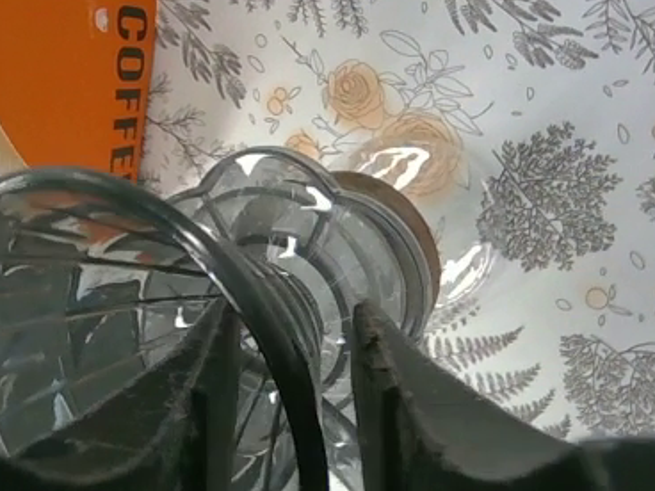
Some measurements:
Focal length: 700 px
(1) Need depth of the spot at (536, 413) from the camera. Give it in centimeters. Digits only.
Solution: 31.6
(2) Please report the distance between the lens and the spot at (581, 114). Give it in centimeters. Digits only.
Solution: 28.4
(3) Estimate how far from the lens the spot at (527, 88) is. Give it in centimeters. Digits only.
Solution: 29.1
